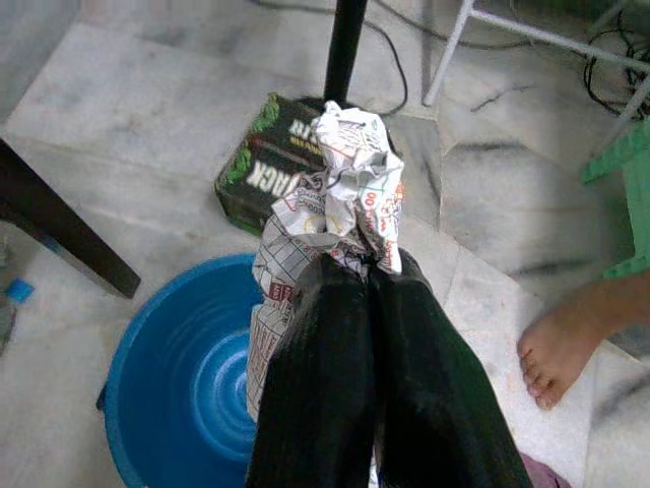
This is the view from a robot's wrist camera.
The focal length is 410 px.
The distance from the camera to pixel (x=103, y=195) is 68.1 cm.
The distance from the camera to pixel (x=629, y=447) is 65.2 cm.
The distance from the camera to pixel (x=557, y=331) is 66.5 cm.
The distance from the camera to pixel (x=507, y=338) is 68.7 cm.
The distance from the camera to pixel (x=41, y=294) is 61.2 cm.
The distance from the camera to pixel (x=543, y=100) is 89.3 cm.
